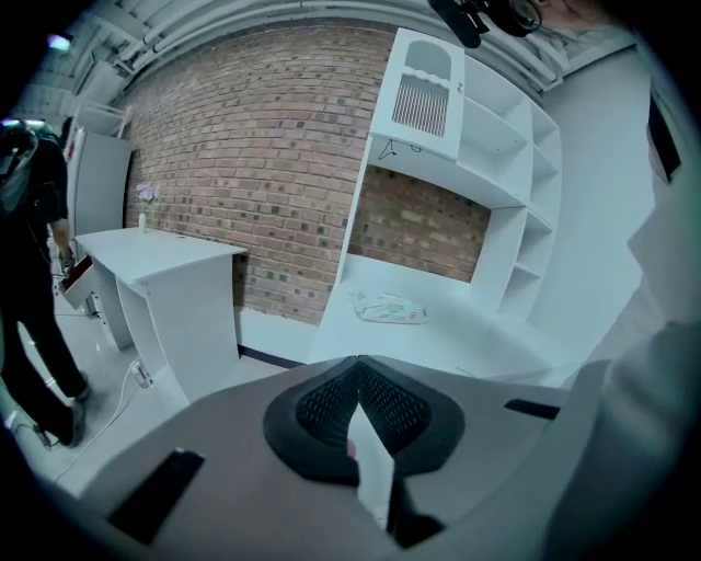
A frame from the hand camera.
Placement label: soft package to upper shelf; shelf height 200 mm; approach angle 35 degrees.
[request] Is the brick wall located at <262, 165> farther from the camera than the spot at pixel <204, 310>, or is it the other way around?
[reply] The brick wall located at <262, 165>
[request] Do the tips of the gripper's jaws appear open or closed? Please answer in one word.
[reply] Closed
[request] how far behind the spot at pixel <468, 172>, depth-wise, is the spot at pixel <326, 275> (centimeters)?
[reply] Approx. 40.3 centimetres
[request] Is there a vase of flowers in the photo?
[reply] Yes, a vase of flowers is visible.
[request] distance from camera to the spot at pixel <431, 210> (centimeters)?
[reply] Approx. 76.5 centimetres
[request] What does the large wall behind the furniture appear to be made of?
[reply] Brick
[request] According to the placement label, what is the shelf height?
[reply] 200 mm
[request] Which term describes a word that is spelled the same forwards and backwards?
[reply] A palindrome
